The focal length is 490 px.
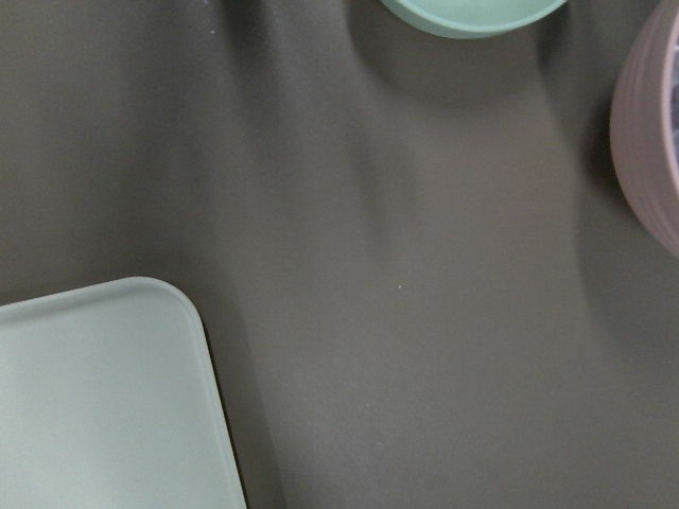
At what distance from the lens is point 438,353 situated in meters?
0.308

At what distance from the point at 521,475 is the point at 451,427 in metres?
0.057

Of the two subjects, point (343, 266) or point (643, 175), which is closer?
point (643, 175)

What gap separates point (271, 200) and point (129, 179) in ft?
0.272

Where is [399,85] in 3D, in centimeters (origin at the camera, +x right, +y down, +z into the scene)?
(3.6, -10.2, 29.9)

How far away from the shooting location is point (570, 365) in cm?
31.6

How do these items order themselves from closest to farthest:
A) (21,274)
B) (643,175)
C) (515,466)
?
(643,175)
(21,274)
(515,466)

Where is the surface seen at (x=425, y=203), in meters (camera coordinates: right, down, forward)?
(0.053, -0.031, 0.303)

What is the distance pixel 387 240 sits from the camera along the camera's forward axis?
302 millimetres

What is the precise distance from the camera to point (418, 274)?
0.305 metres

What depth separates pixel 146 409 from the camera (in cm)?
29.3

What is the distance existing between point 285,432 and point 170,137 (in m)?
0.191

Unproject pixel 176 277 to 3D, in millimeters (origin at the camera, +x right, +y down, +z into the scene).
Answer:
(-98, 15, 293)

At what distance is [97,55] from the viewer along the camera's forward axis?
0.932 feet

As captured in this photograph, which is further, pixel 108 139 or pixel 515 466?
pixel 515 466

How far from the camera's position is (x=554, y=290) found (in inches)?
12.32

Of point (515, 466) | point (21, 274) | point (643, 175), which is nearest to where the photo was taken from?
point (643, 175)

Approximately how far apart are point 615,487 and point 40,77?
1.439 feet

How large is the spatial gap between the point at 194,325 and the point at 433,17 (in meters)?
0.214

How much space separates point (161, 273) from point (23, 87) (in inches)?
5.19

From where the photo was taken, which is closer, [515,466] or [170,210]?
[170,210]

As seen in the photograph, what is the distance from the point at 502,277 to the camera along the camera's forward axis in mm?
310

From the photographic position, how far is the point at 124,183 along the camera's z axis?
28.8cm
